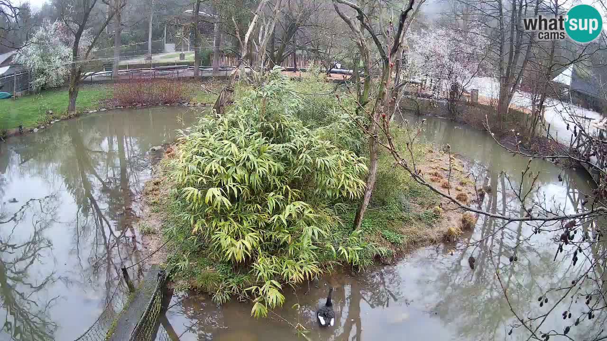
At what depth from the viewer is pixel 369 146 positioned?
5723 mm

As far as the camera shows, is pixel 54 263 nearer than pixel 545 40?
Yes

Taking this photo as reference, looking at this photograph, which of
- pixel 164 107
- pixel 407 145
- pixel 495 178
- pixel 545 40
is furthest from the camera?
pixel 164 107

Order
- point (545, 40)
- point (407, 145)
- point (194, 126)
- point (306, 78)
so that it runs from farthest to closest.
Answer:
point (545, 40)
point (306, 78)
point (194, 126)
point (407, 145)

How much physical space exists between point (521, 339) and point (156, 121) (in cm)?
1100

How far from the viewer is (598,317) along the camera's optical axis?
5008 millimetres

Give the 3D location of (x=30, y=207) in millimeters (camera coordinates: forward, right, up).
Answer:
(7172, -4437, -604)

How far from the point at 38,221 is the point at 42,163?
9.85ft

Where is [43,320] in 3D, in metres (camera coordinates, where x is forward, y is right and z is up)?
(4.77, -2.80, -1.62)

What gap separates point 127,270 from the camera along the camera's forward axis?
5.46m

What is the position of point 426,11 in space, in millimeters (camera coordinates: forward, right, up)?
(20000, 5548, 7200)

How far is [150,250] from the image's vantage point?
19.1 feet

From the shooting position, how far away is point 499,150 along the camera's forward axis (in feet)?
35.7

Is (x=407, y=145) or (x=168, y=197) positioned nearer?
(x=407, y=145)

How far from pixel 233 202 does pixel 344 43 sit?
11.8 metres

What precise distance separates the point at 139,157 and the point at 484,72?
1124 centimetres

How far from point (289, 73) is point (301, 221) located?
11886 mm

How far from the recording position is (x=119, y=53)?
17.2 metres

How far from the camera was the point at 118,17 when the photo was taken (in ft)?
50.7

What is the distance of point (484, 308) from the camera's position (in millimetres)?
5109

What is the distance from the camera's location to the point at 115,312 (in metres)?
4.70

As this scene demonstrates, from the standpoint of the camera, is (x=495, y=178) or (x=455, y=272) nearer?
(x=455, y=272)

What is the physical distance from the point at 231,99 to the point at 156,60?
14098 mm
